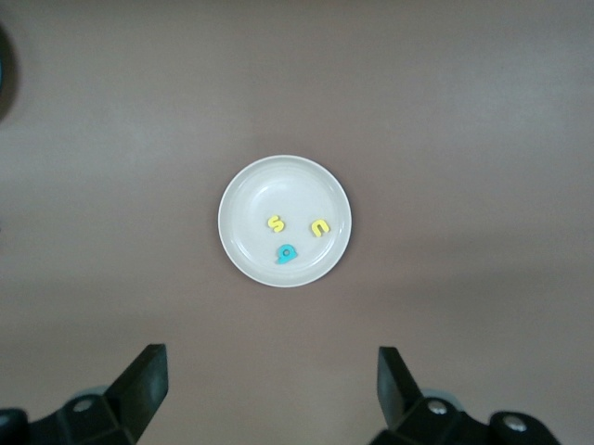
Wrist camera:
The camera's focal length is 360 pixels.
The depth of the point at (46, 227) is 56.5 cm.
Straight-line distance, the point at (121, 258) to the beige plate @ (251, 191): 23.7 cm.
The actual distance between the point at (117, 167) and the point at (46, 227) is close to 15.3 cm.
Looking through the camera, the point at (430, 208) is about 55.1 cm away.
